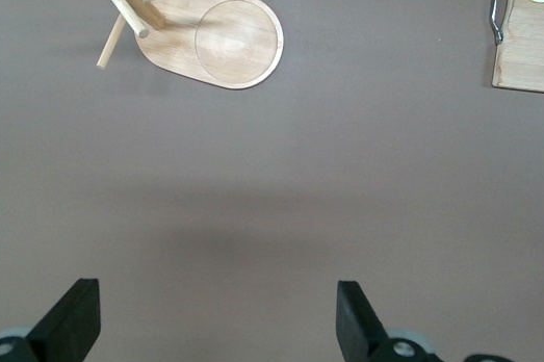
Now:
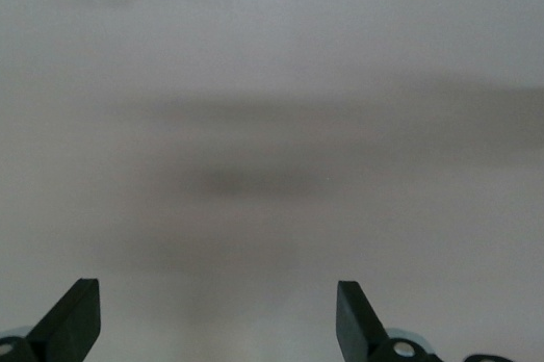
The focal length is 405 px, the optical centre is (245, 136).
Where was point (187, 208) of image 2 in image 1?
[199, 266]
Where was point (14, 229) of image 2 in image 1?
[43, 278]
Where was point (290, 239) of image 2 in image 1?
[287, 298]
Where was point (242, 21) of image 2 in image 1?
[255, 112]
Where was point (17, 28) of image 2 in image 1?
[75, 108]
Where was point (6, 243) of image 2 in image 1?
[34, 292]
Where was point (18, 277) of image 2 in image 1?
hidden
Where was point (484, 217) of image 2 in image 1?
[454, 285]
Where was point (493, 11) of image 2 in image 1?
[449, 114]
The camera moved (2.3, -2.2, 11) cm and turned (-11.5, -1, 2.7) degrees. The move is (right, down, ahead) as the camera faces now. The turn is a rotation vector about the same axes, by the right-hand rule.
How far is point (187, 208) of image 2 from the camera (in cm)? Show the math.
In image 1: (199, 266)
Lens distortion: small
Without the rotation = (199, 266) rotated by (11.5, 1, -2.7) degrees = (212, 182)
Disparity in y = 182 - 208 = -26 px
Pixels from centre = 182 - 136 = 46 px
Depth = (focal length * move down - pixels from centre * move ahead) / disparity = (405 * (-2.2) - 46 * 11) / (-26) = (-891 - 506) / (-26) = -1397 / (-26) = 53.7 cm
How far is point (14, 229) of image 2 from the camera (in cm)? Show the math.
In image 1: (43, 278)
Lens distortion: small
Without the rotation = (43, 278) rotated by (11.5, 1, -2.7) degrees = (66, 199)
Disparity in x = 66 - 14 = 52 px
Pixels from centre = 66 - 245 = -179 px
Depth = (focal length * move right - pixels from centre * move ahead) / disparity = (405 * 2.3 - (-179) * 11) / 52 = (931.5 - (-1969)) / 52 = 2900.5 / 52 = 55.8 cm
